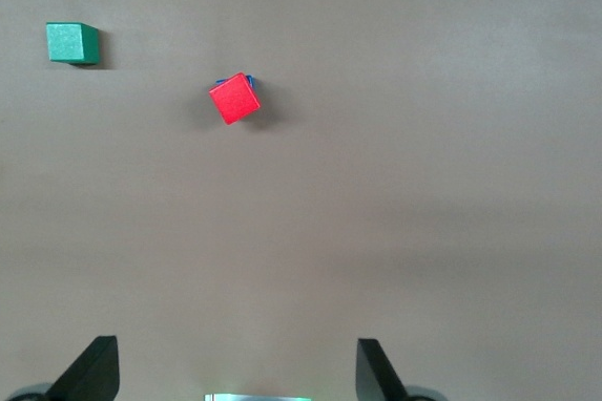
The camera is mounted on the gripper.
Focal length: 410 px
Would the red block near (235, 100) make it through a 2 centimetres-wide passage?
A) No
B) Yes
A) No
